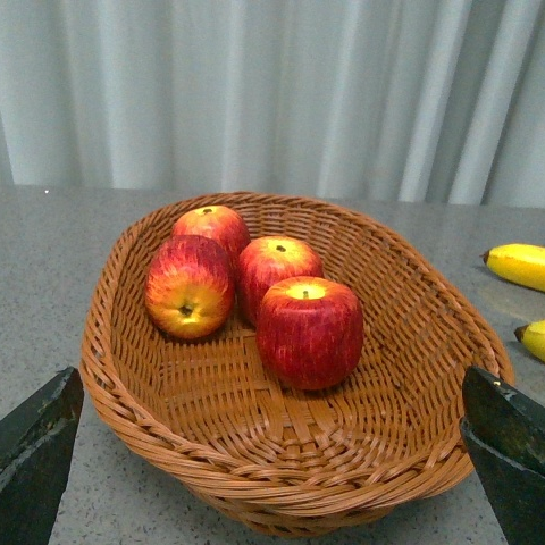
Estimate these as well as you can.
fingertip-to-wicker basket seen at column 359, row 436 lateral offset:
Right: 6.9 centimetres.
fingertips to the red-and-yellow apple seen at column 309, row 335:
16.3 centimetres.
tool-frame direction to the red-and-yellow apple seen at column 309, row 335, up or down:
Down.
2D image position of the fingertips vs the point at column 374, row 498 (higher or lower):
Higher.
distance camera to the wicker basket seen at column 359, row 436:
25.9 centimetres.
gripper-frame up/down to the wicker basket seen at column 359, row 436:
Down: 13.8 centimetres.
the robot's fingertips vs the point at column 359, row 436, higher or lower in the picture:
Higher.
